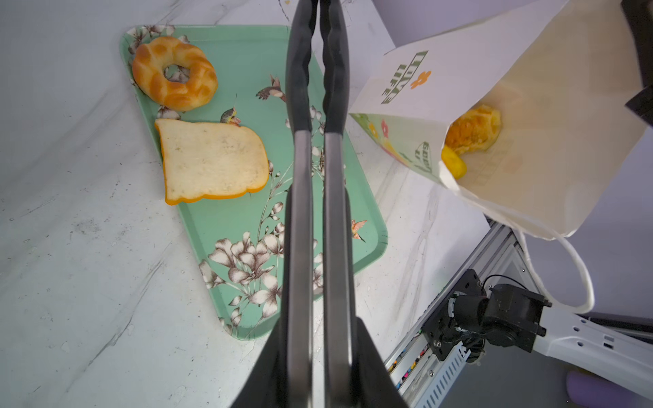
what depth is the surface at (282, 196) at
~38.0 cm
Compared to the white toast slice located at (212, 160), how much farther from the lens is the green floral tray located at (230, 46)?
~7.3 cm
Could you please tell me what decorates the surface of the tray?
It is decorated with flowers and small birds.
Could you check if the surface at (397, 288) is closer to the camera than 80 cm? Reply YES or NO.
YES
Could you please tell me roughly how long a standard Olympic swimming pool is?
50 metres.
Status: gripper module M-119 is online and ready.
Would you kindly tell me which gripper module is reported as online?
The module reported as online is M-119.
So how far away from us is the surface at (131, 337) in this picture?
~27.1 cm
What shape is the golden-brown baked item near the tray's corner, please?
A ring with a central hole.
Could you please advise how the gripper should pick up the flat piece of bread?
Gently, by its edges, without squeezing hard.
